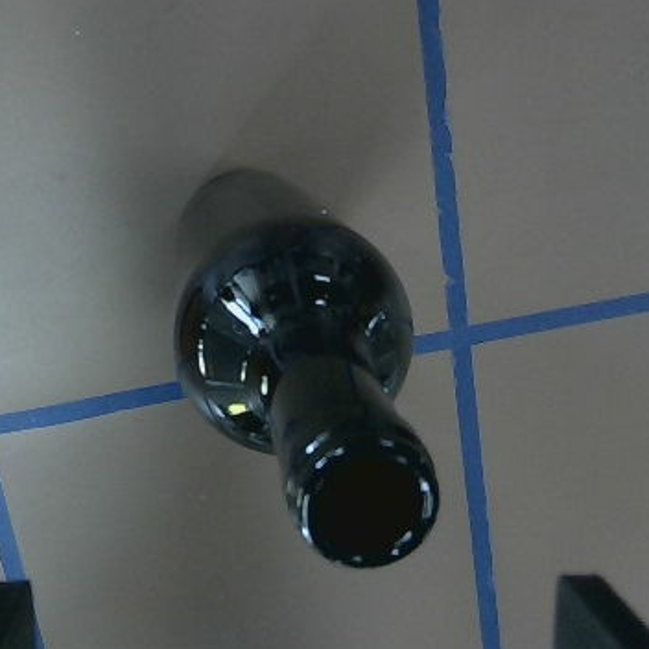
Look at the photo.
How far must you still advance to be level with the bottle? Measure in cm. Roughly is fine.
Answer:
8cm.
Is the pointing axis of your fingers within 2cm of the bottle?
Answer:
No.
